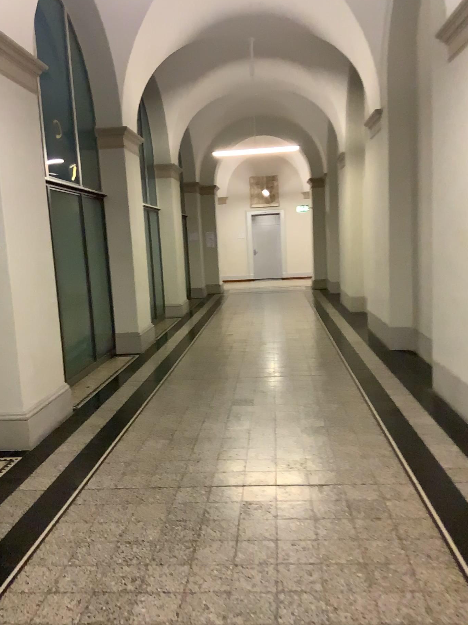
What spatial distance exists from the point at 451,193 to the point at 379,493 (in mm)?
2493

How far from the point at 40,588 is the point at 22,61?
3.69m

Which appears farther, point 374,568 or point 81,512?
point 81,512

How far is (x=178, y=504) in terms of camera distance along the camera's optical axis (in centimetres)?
315

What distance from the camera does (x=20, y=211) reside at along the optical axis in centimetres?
413

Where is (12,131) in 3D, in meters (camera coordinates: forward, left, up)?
(4.03, 1.64, 1.34)

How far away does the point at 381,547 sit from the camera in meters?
2.61

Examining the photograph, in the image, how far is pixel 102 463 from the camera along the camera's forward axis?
12.4 feet

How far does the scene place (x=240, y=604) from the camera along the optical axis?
2.26 m

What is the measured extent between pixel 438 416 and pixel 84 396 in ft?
9.87

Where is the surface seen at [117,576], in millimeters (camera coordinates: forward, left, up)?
(2501, 532, -1200)

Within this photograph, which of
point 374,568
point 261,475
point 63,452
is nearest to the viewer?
point 374,568

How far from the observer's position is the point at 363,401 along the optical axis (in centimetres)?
479

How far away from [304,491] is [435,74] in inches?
151

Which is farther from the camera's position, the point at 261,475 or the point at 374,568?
the point at 261,475

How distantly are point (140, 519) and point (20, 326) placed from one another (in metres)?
1.89

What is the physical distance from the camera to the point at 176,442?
4.10 meters

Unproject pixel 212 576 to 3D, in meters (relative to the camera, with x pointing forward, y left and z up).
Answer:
(2.46, 0.10, -1.18)

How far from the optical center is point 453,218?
4280mm

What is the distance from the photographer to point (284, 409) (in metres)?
4.73

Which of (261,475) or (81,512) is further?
(261,475)

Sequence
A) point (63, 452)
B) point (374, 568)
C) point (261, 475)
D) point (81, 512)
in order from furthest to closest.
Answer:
point (63, 452) > point (261, 475) > point (81, 512) > point (374, 568)

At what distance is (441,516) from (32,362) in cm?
316
